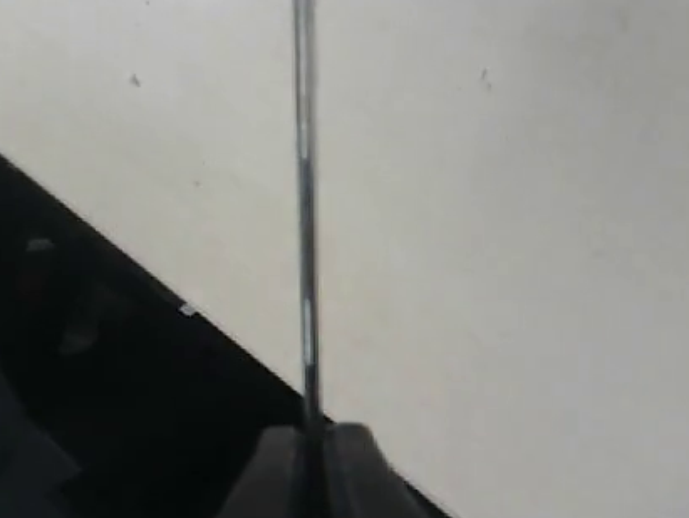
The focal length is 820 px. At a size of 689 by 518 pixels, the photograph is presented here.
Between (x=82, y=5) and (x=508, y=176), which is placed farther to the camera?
(x=82, y=5)

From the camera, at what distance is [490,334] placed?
20.2 centimetres

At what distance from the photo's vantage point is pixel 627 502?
19.1 cm

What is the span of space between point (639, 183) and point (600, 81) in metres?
0.024

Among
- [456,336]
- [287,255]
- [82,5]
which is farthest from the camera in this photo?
[82,5]

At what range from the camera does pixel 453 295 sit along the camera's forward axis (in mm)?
206

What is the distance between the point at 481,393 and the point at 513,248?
3.7 cm

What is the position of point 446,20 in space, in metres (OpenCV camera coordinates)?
(0.024, -0.057, 0.199)

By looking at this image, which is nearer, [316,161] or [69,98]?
[316,161]

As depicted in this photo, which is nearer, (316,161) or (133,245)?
(316,161)

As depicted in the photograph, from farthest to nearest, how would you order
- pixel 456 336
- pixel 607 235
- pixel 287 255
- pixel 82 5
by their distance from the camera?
pixel 82 5, pixel 287 255, pixel 456 336, pixel 607 235

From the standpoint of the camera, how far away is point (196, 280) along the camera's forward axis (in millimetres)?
245

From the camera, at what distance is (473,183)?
200 mm

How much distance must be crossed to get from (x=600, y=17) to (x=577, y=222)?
4.4cm

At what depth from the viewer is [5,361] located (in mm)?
399

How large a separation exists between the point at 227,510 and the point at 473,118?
0.429 feet

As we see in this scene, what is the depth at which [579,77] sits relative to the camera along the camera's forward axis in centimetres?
18.6

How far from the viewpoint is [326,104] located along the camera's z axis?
0.217 m

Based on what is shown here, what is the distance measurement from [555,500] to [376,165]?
3.64 inches

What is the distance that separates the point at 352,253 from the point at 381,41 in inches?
2.15

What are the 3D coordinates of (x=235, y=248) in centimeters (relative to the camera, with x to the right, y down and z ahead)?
(-3.1, -0.3, 23.7)

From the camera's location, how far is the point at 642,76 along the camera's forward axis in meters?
0.180

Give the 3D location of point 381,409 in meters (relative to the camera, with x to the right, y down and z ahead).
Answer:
(0.010, 0.040, 0.220)
